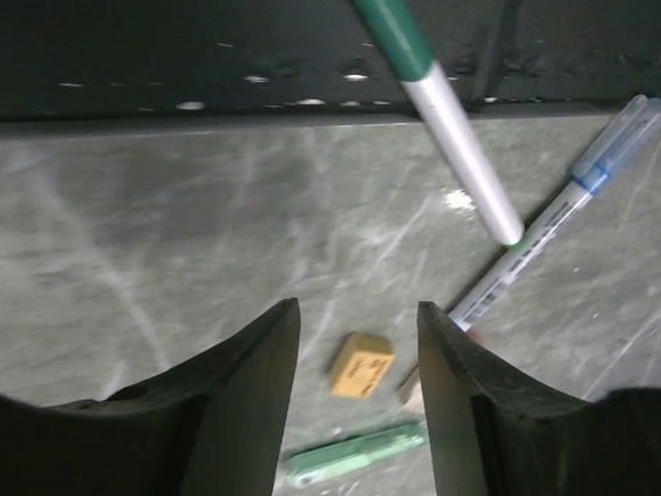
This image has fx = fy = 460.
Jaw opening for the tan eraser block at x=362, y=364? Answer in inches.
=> 1.0
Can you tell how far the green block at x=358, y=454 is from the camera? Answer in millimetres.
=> 267
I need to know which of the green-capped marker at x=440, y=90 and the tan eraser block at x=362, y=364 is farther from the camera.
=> tan eraser block
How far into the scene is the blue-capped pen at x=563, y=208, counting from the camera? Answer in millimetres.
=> 196
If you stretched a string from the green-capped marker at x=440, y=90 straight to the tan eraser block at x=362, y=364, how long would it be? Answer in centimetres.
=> 12.9
